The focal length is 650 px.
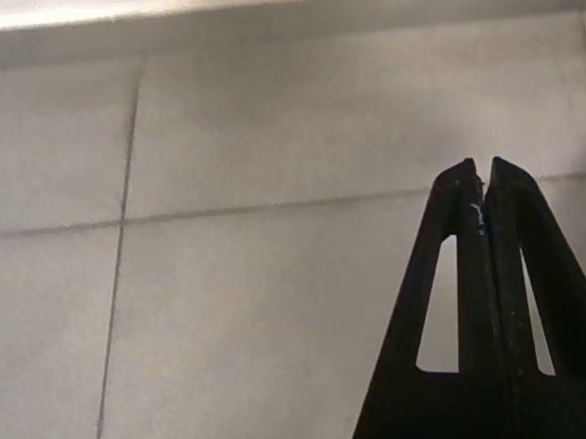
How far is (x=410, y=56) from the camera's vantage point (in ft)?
2.781

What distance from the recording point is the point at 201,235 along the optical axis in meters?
0.823

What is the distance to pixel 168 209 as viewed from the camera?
0.846 m

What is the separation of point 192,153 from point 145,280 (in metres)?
0.169

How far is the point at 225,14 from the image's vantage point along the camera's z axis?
86.0 centimetres

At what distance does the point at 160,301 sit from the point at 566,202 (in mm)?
486

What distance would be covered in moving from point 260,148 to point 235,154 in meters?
0.032

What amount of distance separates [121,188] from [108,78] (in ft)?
0.563

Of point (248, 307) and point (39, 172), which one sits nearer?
point (248, 307)

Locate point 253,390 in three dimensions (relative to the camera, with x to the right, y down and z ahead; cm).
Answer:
(-3.8, 18.6, 73.9)

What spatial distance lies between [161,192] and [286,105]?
19.0 cm

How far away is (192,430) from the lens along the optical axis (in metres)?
0.741

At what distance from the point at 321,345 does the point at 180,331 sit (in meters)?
0.163

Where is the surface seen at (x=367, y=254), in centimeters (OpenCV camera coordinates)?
(8.9, 4.0, 76.3)

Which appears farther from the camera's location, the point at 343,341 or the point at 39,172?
the point at 39,172

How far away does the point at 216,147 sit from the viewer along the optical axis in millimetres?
864

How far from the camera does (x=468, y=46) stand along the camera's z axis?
83.3 centimetres

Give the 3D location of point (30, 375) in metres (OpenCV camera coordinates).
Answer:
(-0.286, 0.175, 0.810)

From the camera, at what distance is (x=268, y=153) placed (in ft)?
2.765

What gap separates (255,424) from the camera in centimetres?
72.5
